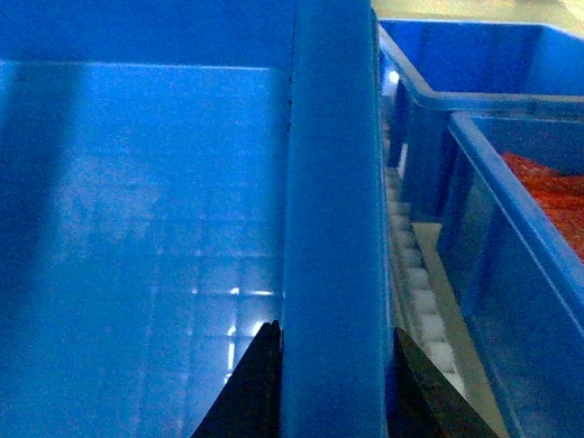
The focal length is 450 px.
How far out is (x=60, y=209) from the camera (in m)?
0.252

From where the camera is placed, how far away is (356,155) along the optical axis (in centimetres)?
8.7

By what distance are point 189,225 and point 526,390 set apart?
0.902 ft

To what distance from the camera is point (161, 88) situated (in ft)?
0.938

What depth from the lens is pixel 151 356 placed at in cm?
21.9

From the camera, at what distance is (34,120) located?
0.894ft

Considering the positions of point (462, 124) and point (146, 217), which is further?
point (462, 124)

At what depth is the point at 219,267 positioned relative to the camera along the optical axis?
9.45 inches

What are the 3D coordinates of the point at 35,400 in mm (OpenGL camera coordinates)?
(-123, -87, -209)

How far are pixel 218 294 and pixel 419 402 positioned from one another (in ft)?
0.568

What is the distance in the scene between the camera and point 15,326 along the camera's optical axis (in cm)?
22.3

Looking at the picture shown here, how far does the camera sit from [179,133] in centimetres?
27.3

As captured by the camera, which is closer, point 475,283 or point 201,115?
point 201,115

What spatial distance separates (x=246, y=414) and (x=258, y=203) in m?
0.194

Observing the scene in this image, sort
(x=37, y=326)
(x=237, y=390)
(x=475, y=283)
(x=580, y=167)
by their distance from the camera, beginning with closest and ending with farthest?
(x=237, y=390) < (x=37, y=326) < (x=475, y=283) < (x=580, y=167)

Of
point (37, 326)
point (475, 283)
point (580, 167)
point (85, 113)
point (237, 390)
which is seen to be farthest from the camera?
point (580, 167)

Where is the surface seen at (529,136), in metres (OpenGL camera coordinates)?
(0.247, 0.086, -0.476)

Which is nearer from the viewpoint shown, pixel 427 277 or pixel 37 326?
pixel 37 326

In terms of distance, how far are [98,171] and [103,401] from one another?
0.129 metres

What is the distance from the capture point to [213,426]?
0.214 ft

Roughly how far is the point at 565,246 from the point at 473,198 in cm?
14.4

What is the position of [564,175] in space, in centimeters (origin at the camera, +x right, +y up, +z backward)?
(29.0, 4.6, -48.6)

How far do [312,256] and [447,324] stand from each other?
41.1cm
